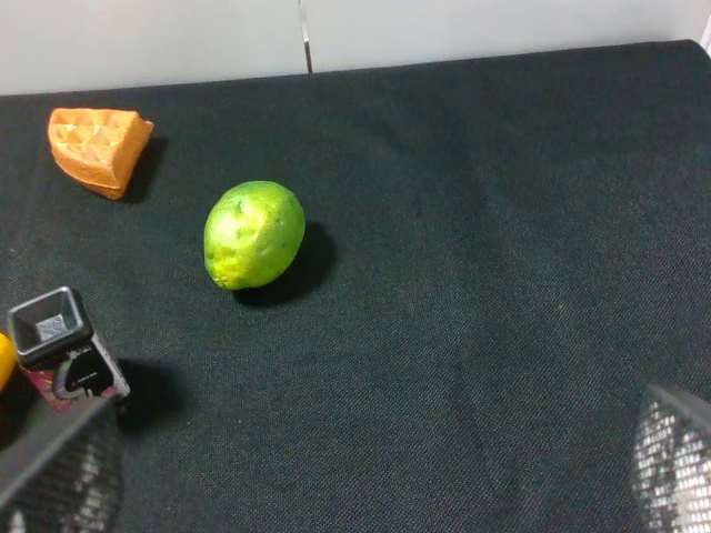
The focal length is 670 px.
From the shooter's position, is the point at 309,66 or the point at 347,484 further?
the point at 309,66

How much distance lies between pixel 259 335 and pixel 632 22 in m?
0.505

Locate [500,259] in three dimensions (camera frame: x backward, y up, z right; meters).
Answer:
(-0.498, 0.006, 0.105)

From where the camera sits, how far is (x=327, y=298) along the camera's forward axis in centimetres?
47.4

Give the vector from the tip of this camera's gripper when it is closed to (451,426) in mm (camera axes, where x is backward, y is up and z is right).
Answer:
(-286, -66, 54)

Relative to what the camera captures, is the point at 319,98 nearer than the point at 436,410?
No

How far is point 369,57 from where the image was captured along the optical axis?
67.4 centimetres

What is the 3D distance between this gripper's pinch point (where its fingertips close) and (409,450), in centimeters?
28.8

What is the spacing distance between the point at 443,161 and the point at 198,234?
213mm

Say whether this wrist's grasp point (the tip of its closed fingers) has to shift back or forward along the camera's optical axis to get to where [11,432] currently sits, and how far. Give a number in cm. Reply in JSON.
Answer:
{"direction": "back", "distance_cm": 2.1}

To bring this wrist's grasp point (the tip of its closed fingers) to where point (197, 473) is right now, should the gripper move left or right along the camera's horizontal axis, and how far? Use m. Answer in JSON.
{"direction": "left", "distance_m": 0.094}

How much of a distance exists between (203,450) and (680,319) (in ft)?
1.053

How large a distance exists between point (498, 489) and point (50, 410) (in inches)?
12.49

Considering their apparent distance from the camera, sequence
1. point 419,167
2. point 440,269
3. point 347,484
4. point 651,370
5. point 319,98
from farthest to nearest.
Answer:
point 319,98, point 419,167, point 440,269, point 651,370, point 347,484

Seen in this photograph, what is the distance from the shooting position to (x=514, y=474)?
1.267 ft

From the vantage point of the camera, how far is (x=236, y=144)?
59.7 cm

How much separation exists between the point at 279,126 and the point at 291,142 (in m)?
0.028

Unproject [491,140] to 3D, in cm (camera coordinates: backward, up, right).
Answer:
(-59.3, 11.1, 11.7)

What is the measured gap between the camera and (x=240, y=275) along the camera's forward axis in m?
0.448

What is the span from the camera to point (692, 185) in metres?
0.547

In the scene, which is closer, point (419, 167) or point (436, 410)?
point (436, 410)

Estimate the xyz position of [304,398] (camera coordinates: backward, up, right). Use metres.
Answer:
(-0.420, -0.081, -0.033)

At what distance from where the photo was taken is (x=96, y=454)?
0.124 meters

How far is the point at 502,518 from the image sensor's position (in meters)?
0.370

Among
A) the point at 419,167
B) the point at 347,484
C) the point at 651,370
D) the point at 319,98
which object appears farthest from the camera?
the point at 319,98

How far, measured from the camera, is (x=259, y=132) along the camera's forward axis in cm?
60.8

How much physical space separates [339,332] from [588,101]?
0.348m
